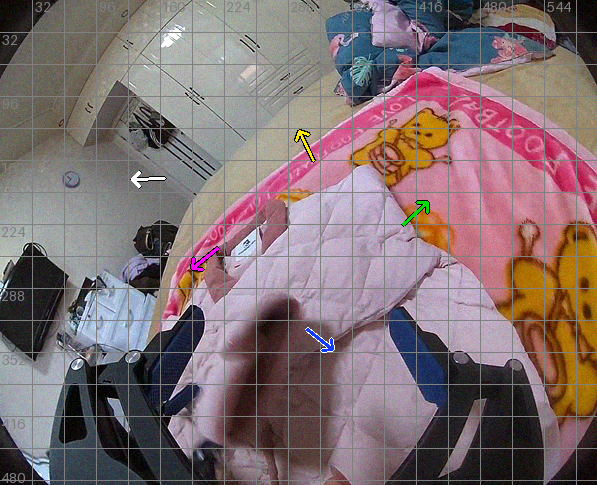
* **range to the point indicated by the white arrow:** 238.2 centimetres
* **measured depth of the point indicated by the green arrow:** 25.9 centimetres
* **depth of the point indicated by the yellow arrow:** 80.9 centimetres
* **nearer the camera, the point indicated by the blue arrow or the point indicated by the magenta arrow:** the point indicated by the blue arrow
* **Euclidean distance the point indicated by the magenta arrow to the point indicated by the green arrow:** 61.8 centimetres
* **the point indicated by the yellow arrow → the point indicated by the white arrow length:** 274.1 centimetres
